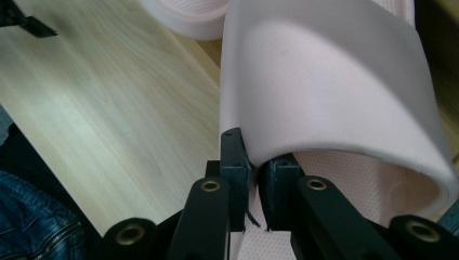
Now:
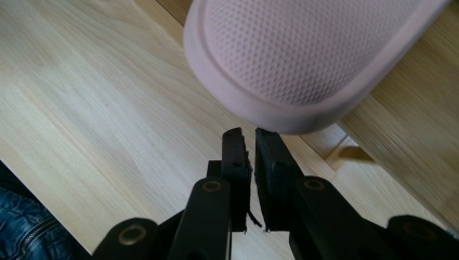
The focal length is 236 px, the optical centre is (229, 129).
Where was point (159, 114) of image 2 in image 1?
[186, 130]
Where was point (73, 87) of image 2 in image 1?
[113, 99]
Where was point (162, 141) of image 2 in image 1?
[186, 152]
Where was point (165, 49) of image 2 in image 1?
[196, 77]
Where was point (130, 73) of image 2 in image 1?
[165, 93]
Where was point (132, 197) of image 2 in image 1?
[154, 199]
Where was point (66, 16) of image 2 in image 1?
[116, 41]
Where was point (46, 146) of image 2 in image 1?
[82, 147]
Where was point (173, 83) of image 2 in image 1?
[200, 106]
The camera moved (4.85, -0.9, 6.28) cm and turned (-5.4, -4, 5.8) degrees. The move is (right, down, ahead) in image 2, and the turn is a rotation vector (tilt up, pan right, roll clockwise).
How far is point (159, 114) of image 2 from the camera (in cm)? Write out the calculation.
Same point in image 1: (186, 130)
Lens distortion: small
Without the rotation = (186, 130) rotated by (5.4, 4, -5.8) degrees = (202, 111)
Parallax in x = 202 - 159 = 43 px
Pixels from centre = 202 - 229 = -27 px
Depth = (focal length * move right - pixels from centre * move ahead) / parallax = (236 * 4.85 - (-27) * 6.28) / 43 = (1144.6 - (-169.56)) / 43 = 1314.16 / 43 = 30.6 cm
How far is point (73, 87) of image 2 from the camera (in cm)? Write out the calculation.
Same point in image 1: (113, 99)
Lens distortion: small
Without the rotation = (113, 99) rotated by (5.4, 4, -5.8) degrees = (128, 88)
Parallax in x = 128 - 73 = 55 px
Pixels from centre = 128 - 229 = -101 px
Depth = (focal length * move right - pixels from centre * move ahead) / parallax = (236 * 4.85 - (-101) * 6.28) / 55 = (1144.6 - (-634.28)) / 55 = 1778.88 / 55 = 32.3 cm
